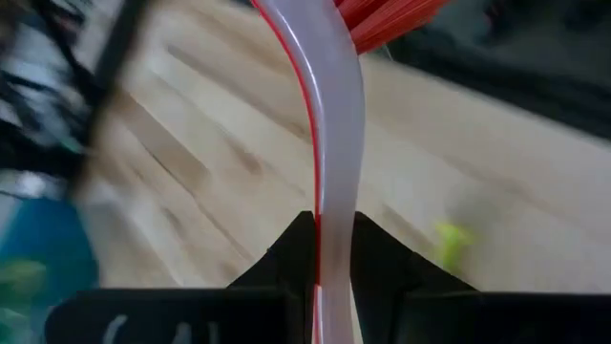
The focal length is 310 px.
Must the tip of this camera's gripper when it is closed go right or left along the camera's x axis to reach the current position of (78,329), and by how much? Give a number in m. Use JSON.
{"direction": "left", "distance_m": 0.037}

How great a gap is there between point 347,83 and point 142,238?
0.37 meters

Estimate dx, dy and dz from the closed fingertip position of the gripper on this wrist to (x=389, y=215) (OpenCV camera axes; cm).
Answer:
(4.9, 1.0, 11.2)

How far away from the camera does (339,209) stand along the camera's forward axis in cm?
9.8

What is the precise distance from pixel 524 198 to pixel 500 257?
0.04 metres

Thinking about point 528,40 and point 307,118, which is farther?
point 307,118

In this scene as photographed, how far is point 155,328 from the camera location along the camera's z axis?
0.117 ft

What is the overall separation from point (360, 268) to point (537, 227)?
0.490ft

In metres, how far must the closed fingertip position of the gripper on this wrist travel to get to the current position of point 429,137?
0.14

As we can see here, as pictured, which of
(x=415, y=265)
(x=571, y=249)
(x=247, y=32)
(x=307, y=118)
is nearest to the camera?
(x=415, y=265)

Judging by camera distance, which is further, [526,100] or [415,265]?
[526,100]

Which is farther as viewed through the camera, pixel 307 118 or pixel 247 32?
pixel 247 32

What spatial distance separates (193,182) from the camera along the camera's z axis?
1.116 feet

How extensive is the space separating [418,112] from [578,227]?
11.4 cm

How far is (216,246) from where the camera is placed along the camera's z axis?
0.31 meters

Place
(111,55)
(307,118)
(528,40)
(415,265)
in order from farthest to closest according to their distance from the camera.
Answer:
(111,55)
(307,118)
(528,40)
(415,265)

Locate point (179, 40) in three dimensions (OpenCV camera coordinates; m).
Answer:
(-0.164, -0.171, 0.390)

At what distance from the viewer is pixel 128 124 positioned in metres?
0.43

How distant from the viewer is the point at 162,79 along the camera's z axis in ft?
1.31

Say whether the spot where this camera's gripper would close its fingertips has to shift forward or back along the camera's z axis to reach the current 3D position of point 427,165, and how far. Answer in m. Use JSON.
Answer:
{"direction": "forward", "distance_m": 0.103}

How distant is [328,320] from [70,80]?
57.6 centimetres

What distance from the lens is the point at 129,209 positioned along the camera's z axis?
401 millimetres

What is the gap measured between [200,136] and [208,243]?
0.385ft

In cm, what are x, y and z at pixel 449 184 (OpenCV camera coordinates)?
(9.3, 0.6, 20.4)

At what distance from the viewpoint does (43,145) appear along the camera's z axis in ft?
1.68

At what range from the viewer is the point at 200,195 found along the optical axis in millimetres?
331

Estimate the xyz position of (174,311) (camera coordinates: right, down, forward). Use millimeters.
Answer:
(-15, 15, 35)
